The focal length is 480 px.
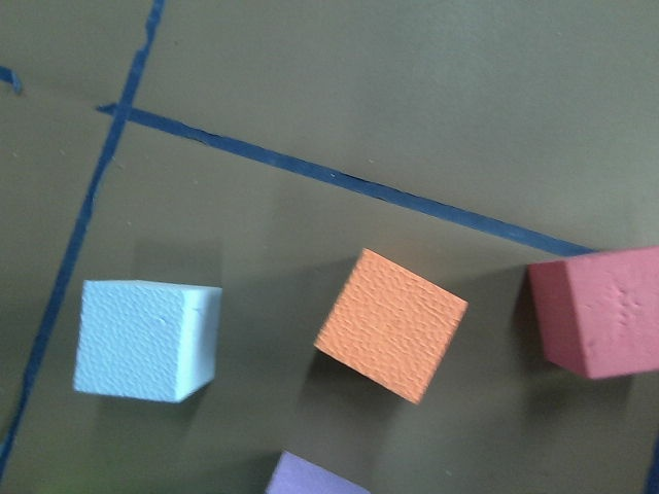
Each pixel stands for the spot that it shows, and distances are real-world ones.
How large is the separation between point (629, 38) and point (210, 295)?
31.8 centimetres

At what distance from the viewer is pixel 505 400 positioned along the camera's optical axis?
29.8 cm

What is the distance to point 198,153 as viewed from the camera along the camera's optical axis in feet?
1.068

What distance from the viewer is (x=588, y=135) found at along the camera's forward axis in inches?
12.08

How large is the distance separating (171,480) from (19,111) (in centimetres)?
27.7

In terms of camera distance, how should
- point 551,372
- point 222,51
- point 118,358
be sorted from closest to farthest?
point 118,358 < point 551,372 < point 222,51

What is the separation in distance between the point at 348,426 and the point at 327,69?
23.6 cm

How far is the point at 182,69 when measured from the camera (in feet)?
1.085

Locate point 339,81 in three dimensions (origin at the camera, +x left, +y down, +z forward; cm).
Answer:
(-0.6, -11.1, 32.2)

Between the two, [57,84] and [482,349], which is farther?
[57,84]

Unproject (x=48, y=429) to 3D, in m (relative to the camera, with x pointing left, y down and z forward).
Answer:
(0.190, 0.124, 0.319)

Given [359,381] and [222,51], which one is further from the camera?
[222,51]

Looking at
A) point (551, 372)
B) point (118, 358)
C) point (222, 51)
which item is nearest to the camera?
point (118, 358)

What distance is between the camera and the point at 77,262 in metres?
0.327

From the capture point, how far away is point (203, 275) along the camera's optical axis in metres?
0.319

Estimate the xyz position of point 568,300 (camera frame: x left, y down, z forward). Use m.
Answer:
(-0.125, 0.029, 0.249)

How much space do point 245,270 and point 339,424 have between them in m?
0.117

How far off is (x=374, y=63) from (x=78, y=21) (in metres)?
0.213

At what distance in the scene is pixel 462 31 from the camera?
0.318m

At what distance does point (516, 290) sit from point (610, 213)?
7.7 cm

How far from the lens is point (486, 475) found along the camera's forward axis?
296 mm

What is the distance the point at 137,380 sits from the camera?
254 mm

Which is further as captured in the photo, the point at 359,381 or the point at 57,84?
the point at 57,84
